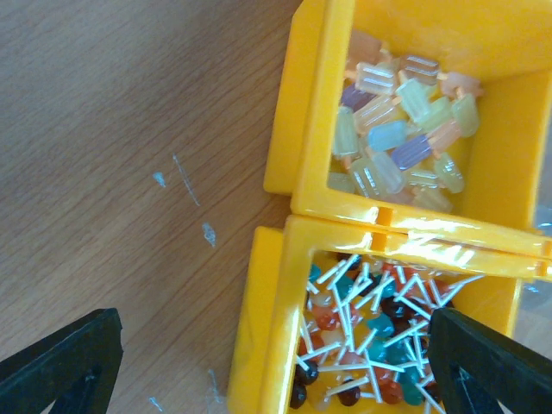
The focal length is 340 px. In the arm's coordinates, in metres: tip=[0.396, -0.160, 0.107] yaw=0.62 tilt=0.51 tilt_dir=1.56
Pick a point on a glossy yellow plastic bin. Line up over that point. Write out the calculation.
Glossy yellow plastic bin: pixel (493, 40)
Spot straight below the gripper: (221, 266)
Offset right in the image ≈ 0.141 m
Offset up in the image ≈ 0.124 m
Image right, in the arm's axes = (cos(yaw), sin(yaw)) = (cos(0.62), sin(0.62)) = (0.814, 0.581)
Image up, in the arm's axes = (-sin(yaw), cos(yaw)) = (-0.581, 0.814)
Move = offset right × image right + offset up × image up = 0.141 × (0.814, 0.581) + 0.124 × (-0.581, 0.814) = (0.043, 0.183) m
Goal = tip + move = (0.396, -0.160) + (0.043, 0.183) = (0.439, 0.023) m
Length of the move = √(0.043² + 0.183²) = 0.188 m
Lined up before the move (within 0.02 m)? 0.188 ≥ 0.02, so no
